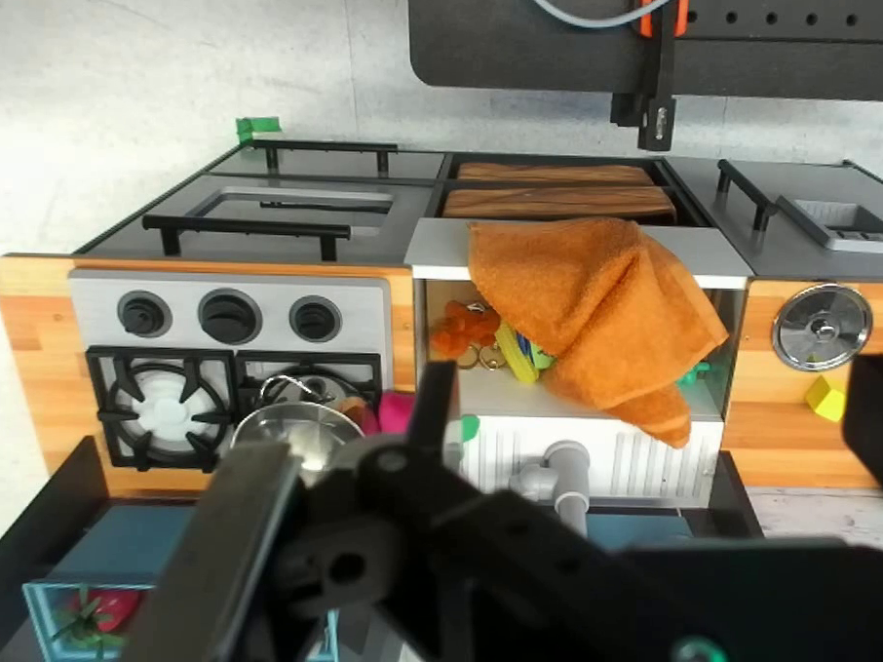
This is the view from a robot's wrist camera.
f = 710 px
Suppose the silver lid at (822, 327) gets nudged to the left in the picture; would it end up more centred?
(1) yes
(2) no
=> (1) yes
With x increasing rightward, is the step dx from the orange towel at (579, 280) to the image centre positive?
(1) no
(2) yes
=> (1) no
